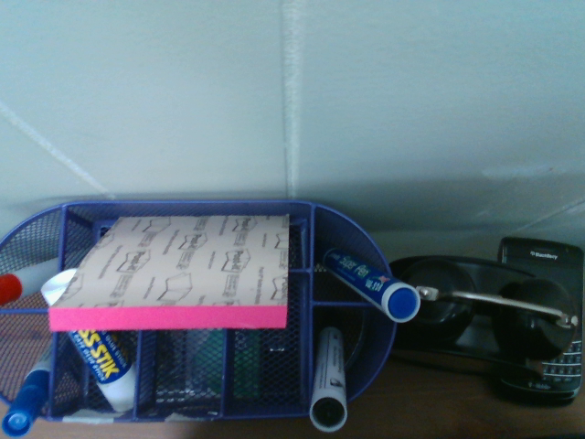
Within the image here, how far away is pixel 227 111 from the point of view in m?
0.20

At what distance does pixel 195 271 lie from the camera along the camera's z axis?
0.27 metres

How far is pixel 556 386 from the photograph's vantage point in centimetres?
37.2

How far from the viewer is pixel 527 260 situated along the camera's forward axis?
15.27 inches

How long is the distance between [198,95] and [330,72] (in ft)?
0.15

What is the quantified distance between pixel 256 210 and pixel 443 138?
12.8 centimetres

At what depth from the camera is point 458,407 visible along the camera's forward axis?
0.38m

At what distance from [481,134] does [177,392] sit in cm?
21.6

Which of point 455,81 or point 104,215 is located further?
point 104,215

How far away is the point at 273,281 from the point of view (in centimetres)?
26.3

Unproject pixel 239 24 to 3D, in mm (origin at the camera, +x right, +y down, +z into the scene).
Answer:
(-14, -52, 148)

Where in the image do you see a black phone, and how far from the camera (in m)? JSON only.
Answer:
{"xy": [543, 260], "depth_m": 0.388}

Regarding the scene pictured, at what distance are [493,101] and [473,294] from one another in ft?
0.35

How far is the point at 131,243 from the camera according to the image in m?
0.30

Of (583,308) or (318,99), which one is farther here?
(583,308)

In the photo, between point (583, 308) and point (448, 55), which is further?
point (583, 308)

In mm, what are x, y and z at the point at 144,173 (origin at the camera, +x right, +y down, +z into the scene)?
(-71, -23, 268)

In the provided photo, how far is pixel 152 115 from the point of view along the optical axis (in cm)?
20.4

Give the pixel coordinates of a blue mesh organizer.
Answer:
(183, 370)
